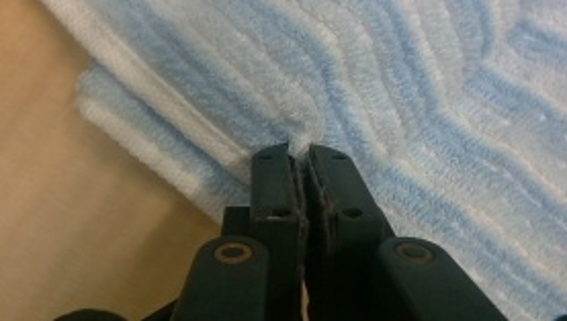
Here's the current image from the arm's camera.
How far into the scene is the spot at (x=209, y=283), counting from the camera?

6.5 centimetres

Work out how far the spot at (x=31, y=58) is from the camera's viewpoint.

11.5 centimetres

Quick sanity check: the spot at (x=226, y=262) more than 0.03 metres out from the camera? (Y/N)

Y

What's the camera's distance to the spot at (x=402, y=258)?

7.3 centimetres

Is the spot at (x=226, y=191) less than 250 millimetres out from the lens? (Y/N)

Y

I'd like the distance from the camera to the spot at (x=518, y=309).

10.6 centimetres

